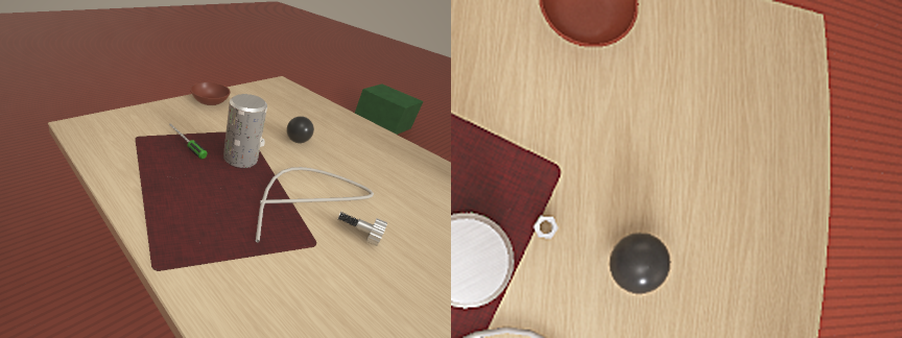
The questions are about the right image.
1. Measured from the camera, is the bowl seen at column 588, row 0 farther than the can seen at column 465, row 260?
Yes.
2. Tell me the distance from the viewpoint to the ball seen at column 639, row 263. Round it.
43 centimeters.
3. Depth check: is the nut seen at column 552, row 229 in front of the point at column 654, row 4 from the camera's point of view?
Yes.
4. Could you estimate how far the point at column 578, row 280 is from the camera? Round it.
46 centimeters.
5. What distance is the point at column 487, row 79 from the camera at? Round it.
44 centimeters.
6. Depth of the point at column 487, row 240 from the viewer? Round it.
32 centimeters.
